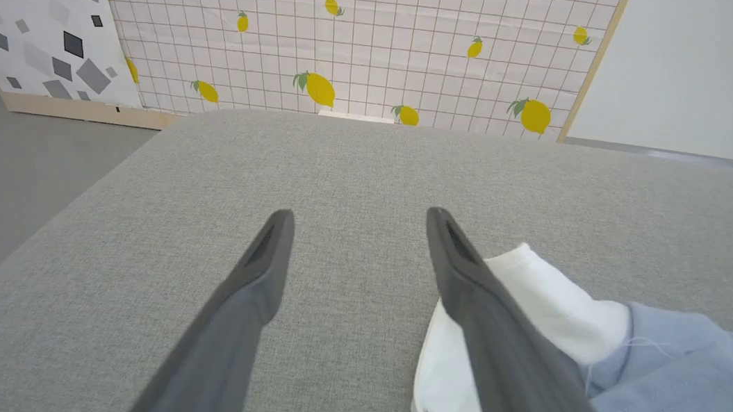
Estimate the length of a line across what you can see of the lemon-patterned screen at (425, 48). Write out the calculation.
Actual size ~ 125.1 cm
Edge pixels: (123, 48), (598, 48)
Size in the image = 598 - 123 = 475 px
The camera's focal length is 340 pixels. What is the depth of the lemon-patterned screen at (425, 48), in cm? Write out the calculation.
Distance = focal length * actual size / size in the image = 340 * 125.1 / 475 = 89.5 cm
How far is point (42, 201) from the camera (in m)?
0.844
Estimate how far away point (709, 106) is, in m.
0.973
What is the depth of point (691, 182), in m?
0.374
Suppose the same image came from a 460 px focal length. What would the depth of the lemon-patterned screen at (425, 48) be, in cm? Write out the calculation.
Distance = focal length * actual size / size in the image = 460 * 125.1 / 475 = 121.1 cm
